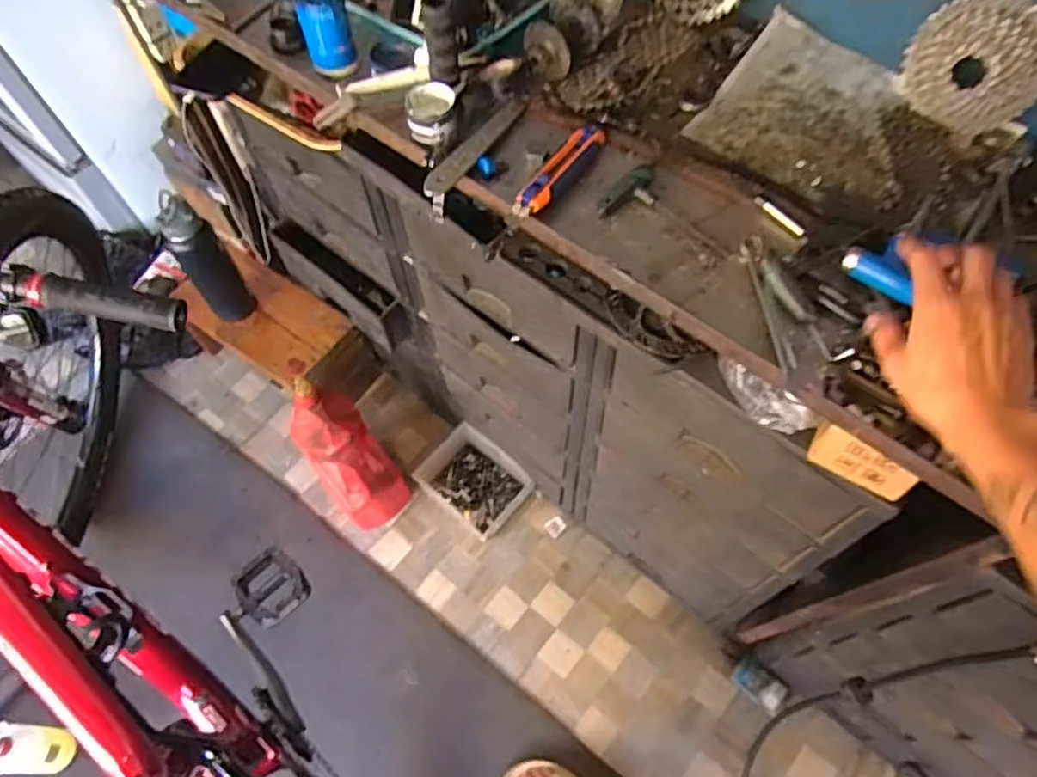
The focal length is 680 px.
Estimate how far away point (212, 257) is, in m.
1.30
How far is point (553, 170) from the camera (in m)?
0.69
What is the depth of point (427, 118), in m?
0.70
